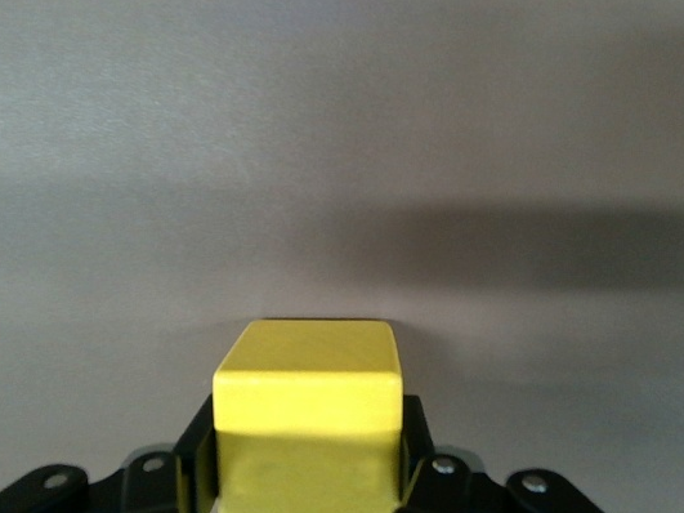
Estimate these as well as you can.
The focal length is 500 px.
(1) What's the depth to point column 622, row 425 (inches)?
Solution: approx. 7.3 inches
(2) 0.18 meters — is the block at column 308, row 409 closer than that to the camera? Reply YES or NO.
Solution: YES
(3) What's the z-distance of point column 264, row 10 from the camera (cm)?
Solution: approx. 16.5 centimeters
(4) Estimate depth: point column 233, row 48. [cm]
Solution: approx. 16.7 centimeters
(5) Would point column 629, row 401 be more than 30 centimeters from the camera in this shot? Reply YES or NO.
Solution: NO
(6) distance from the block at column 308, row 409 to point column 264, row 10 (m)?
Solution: approx. 0.128 meters
